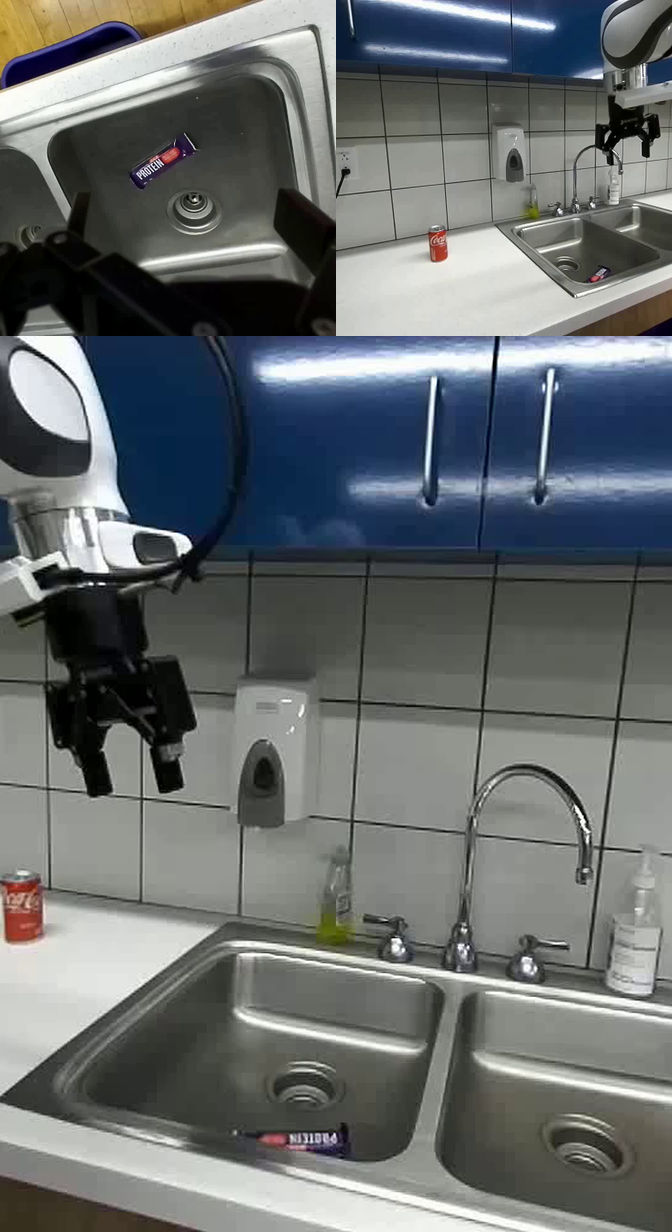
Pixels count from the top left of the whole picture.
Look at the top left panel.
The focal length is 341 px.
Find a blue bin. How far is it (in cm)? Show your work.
Pixel: (61, 55)
Edge pixels: (1, 74), (133, 27)
Size in the image = sqrt((133 - 1)**2 + (74 - 27)**2) = 140 px
Actual size ~ 35.7 cm
Depth = focal length * actual size / size in the image = 341 * 35.7 / 140 = 87.0 cm
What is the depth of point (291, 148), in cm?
47.8
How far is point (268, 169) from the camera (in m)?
0.630
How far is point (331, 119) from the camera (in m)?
0.446
